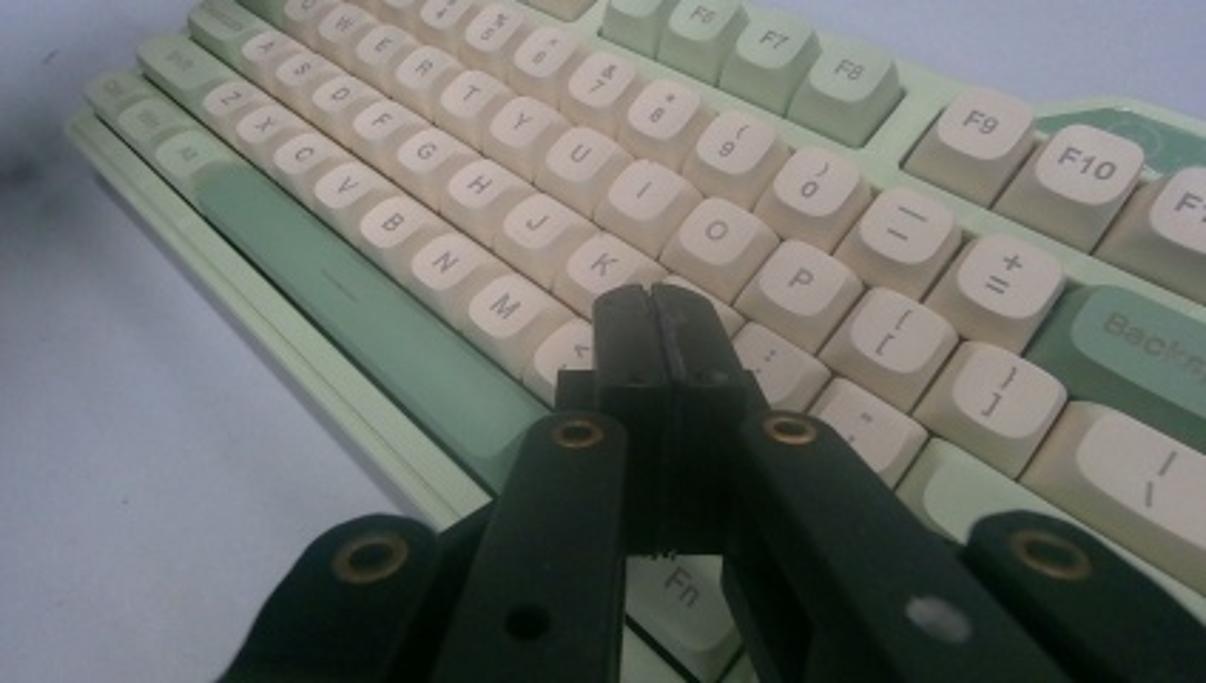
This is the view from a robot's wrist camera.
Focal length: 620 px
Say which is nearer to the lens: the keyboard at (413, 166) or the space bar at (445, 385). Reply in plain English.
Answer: For the keyboard at (413, 166) versus the space bar at (445, 385), closer to the camera is the space bar.
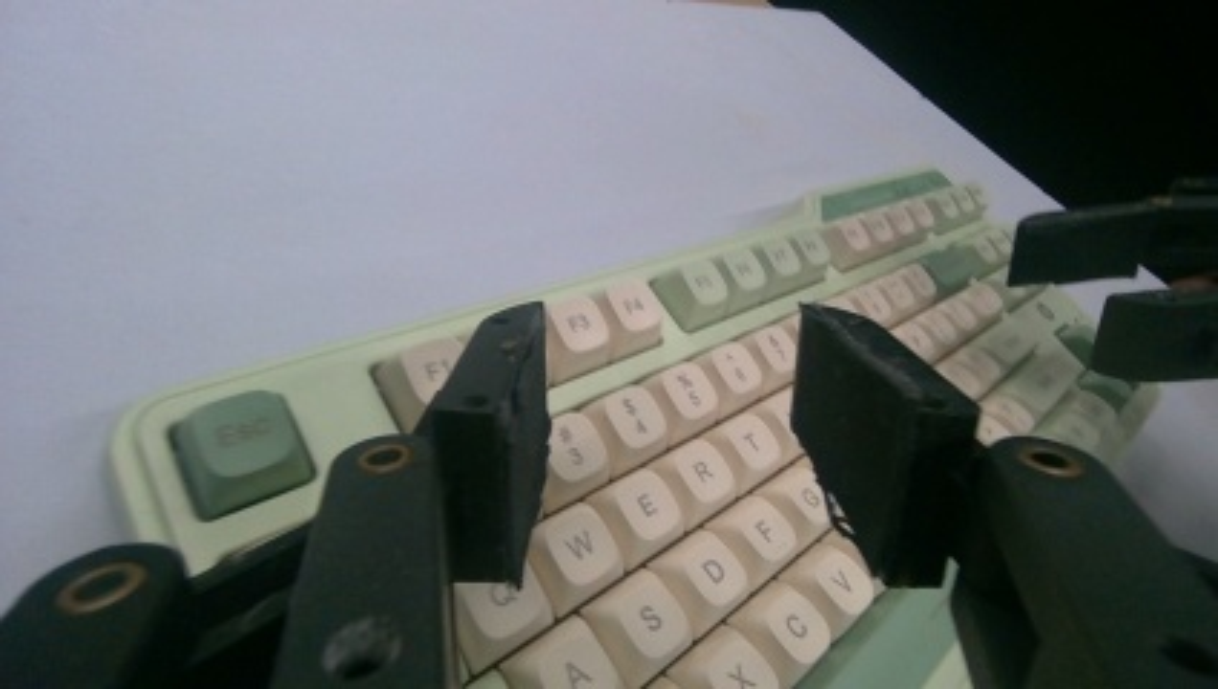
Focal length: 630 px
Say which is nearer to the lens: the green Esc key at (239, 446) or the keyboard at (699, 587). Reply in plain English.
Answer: For the green Esc key at (239, 446) versus the keyboard at (699, 587), closer to the camera is the green Esc key.
